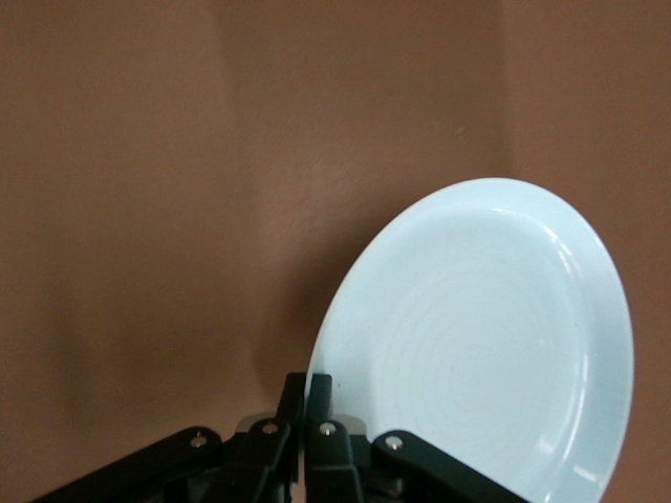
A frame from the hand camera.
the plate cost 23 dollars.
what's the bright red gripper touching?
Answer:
the gripper's black, and it's at the plate's edge
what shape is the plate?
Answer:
round
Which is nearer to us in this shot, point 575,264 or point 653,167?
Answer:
point 575,264
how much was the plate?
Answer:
the plate was 23 dollars.
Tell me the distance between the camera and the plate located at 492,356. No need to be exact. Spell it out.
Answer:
one hundred seventy-six millimetres
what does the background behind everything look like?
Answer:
a plain brown surface
